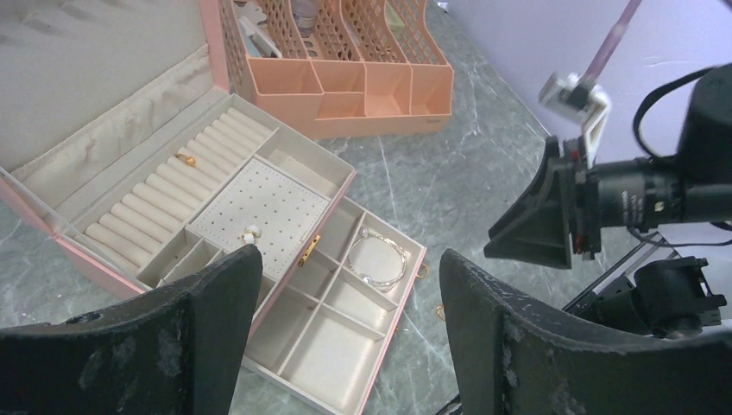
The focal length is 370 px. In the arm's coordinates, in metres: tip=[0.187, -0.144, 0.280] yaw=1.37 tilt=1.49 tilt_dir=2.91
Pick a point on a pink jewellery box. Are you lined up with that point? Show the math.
Pink jewellery box: at (151, 166)
Where the gripper would land if lowered straight down: (266, 368)
Error right in the picture ≈ -0.140 m
Error up in the picture ≈ 0.163 m
Picture right, in the arm's axes = (cos(yaw), sin(yaw)) = (cos(1.37), sin(1.37)) = (0.199, 0.980)
Picture up, in the arm's axes = (-sin(yaw), cos(yaw)) = (-0.980, 0.199)
Move = error right × picture right + error up × picture up = -0.140 × (0.199, 0.980) + 0.163 × (-0.980, 0.199) = (-0.188, -0.105) m
Target = tip + move = (0.187, -0.144) + (-0.188, -0.105) = (-0.001, -0.249) m
Length of the move = √((-0.188)² + (-0.105)²) = 0.215 m
Lined up (within 0.02 m)? 0.215 ≥ 0.02, so no
